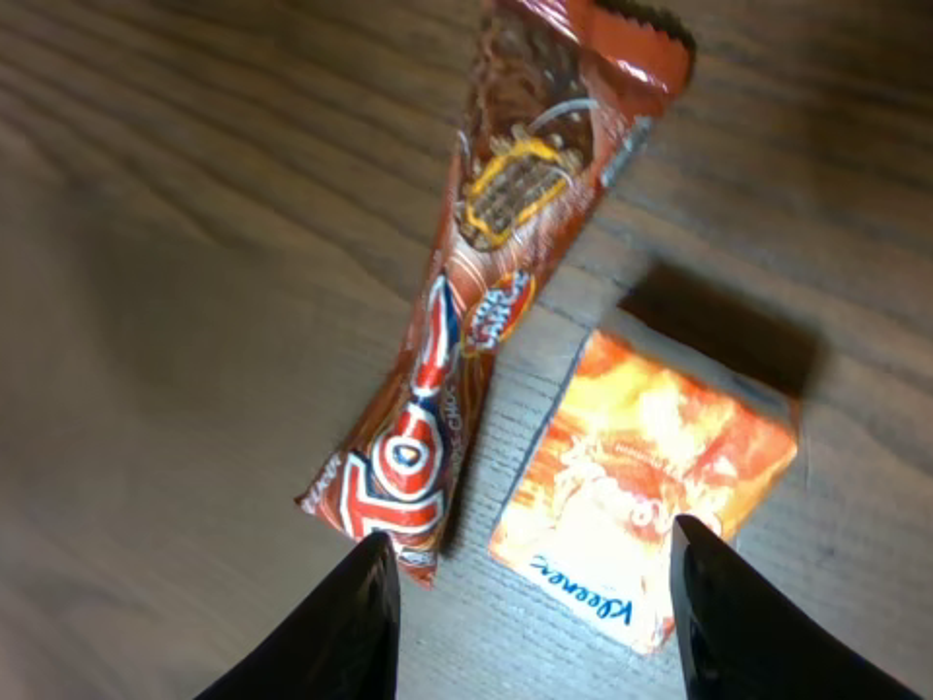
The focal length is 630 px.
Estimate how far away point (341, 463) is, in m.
0.186
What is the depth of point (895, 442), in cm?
15.2
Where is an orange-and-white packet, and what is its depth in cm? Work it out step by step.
Pixel: (667, 440)
Edges: (539, 435), (731, 534)
Size in the image = sqrt((731 - 539)**2 + (534 - 435)**2) = 216 px
True size ~ 5.0 cm
Distance from the camera = focal length * true size / size in the image = 630 * 5.0 / 216 = 14.6 cm
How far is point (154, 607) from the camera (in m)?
0.286
